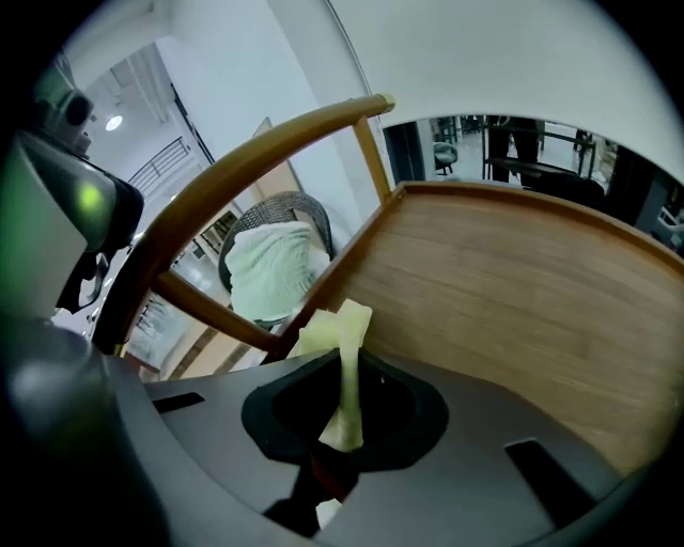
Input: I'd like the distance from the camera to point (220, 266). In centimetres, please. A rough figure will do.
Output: 59 cm.
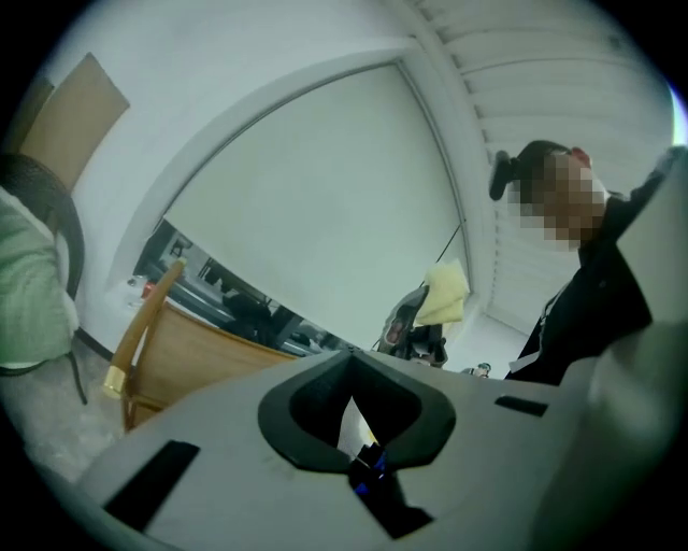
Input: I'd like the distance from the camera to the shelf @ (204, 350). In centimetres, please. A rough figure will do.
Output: 33 cm.
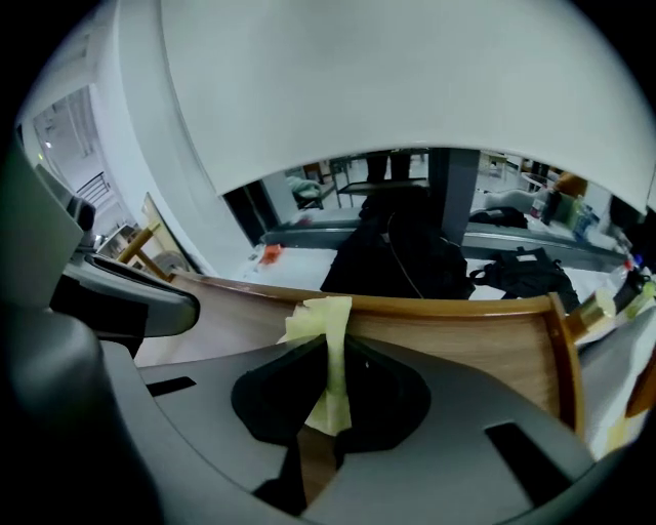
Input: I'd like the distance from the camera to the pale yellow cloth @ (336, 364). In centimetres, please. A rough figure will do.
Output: 10 cm.
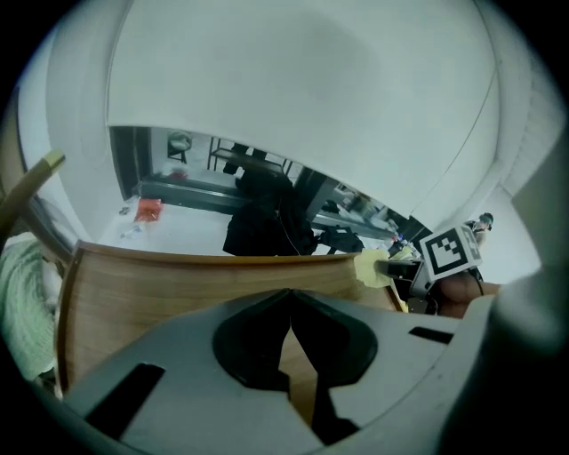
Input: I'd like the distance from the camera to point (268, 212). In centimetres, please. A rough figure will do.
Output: 54 cm.
